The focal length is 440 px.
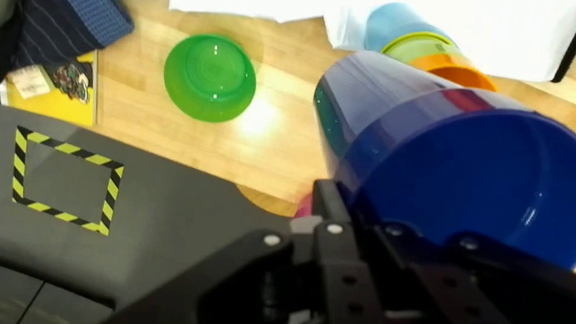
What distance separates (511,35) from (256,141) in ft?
1.161

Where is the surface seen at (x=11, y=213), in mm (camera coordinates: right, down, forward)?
(-1393, 260, 2138)

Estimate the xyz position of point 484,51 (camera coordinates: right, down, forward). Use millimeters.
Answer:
(240, -136, 556)

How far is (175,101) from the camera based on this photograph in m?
0.574

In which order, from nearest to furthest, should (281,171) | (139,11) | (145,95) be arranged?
(139,11), (145,95), (281,171)

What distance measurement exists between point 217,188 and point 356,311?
1.924 metres

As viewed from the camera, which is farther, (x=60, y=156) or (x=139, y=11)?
(x=60, y=156)

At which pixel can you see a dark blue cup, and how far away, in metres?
(478, 182), 0.200 metres

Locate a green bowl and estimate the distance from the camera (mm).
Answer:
(210,78), 599 mm

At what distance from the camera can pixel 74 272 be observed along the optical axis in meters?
2.359

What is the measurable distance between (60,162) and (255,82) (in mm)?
1715

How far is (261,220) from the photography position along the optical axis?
207.2 cm

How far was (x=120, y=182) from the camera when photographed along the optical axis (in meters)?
1.994

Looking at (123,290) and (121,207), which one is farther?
(123,290)

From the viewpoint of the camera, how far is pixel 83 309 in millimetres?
2331

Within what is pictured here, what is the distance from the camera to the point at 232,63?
586 mm

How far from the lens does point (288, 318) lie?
123 mm

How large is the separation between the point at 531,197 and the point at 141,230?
2.162 metres

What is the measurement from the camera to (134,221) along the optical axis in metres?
2.123
